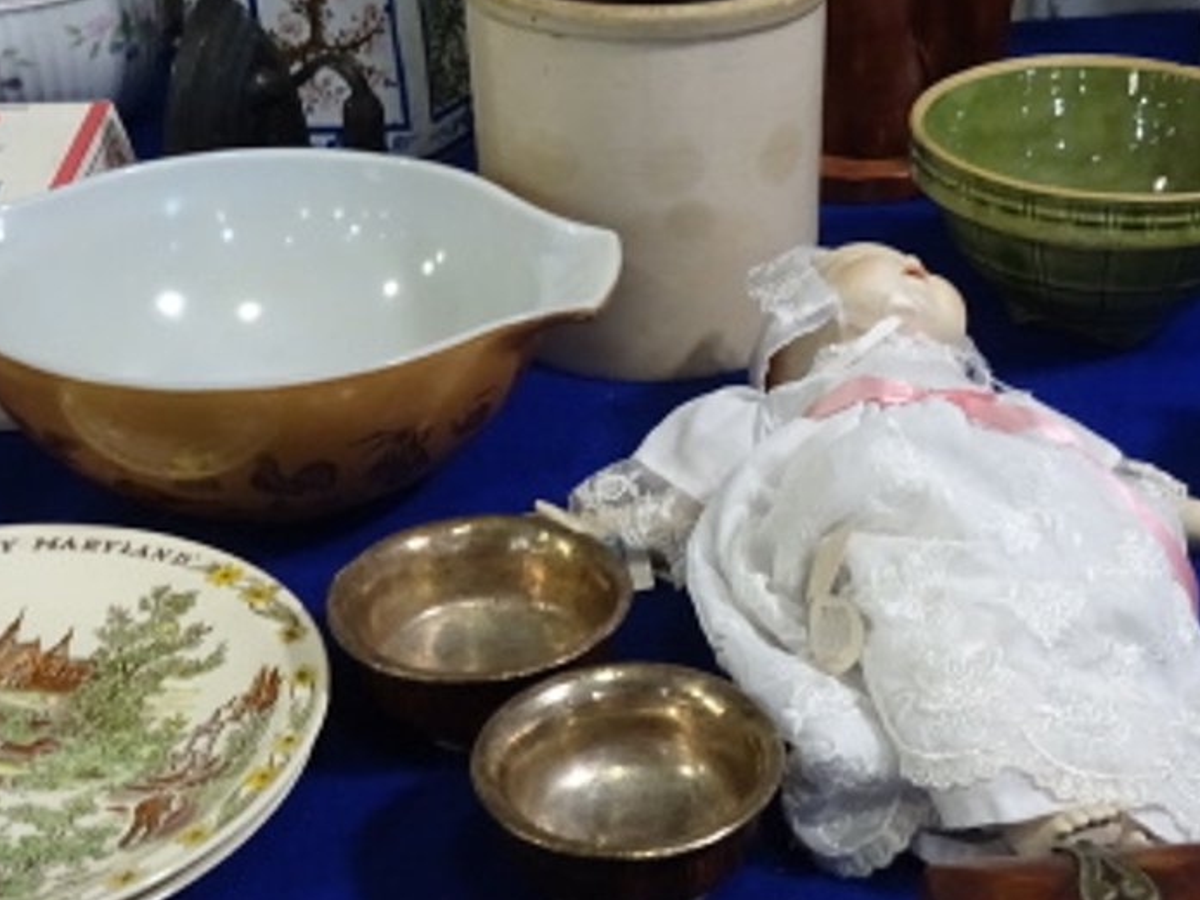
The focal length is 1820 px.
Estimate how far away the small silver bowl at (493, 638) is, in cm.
69.6
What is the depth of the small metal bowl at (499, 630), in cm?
69.6
